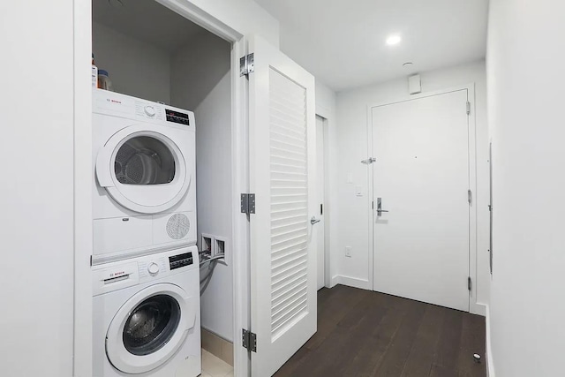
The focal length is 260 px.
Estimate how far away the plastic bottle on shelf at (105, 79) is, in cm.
145.1
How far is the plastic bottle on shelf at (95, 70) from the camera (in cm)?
118.6
